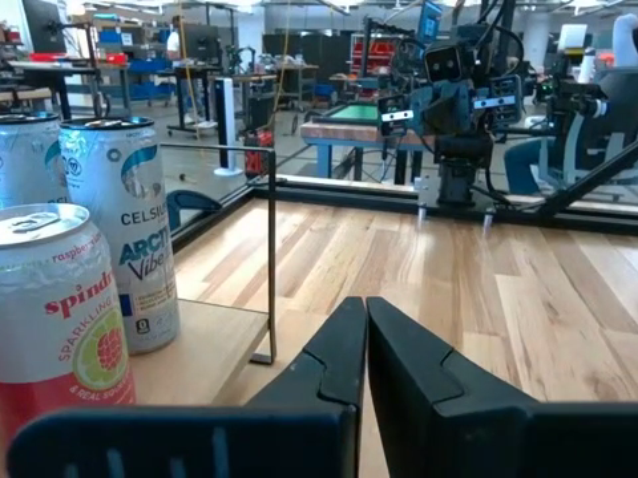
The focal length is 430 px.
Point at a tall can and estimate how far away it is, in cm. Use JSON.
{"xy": [109, 150], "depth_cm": 24.6}
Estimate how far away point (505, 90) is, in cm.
52.1
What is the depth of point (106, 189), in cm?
25.2
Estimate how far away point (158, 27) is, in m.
4.406
